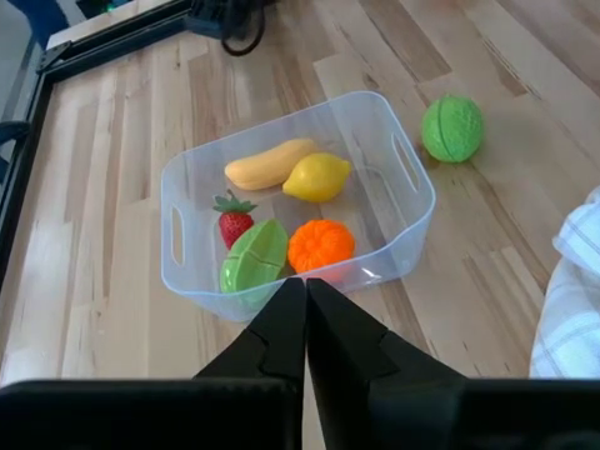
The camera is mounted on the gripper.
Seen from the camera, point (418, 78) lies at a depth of 44.7 cm.
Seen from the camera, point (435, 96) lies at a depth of 42.5 cm.
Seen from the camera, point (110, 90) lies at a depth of 59.7 cm.
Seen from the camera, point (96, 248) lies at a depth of 43.1 cm.
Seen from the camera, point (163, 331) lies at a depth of 35.6 cm.
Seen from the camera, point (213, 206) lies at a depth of 38.3 cm.
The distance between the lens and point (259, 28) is 55.9 cm.
